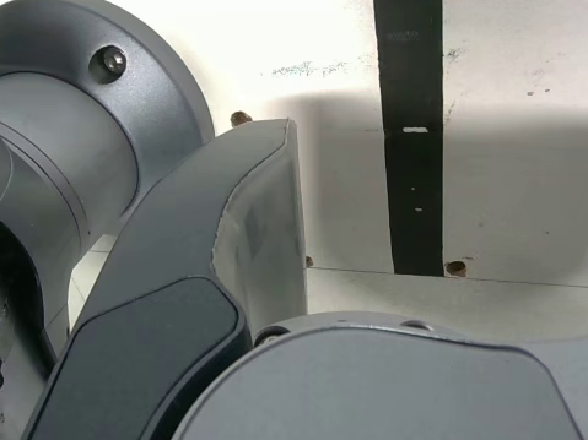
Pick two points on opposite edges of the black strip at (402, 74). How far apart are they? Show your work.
Real size ≈ 2.0 cm
Endpoints: (379, 75), (442, 74)
Apparent size = √((442 − 379)² + (75 − 74)²) = 63 px
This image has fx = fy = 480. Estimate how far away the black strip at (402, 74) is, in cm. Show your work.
Distance from the camera = focal length × real size ÷ apparent size = 480 × 2.0 ÷ 63 = 15.2 cm
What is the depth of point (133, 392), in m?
0.06
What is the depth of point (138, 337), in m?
0.07
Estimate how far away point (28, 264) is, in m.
0.12
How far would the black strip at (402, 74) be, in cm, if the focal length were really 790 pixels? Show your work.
Distance from the camera = focal length × real size ÷ apparent size = 790 × 2.0 ÷ 63 = 25.1 cm
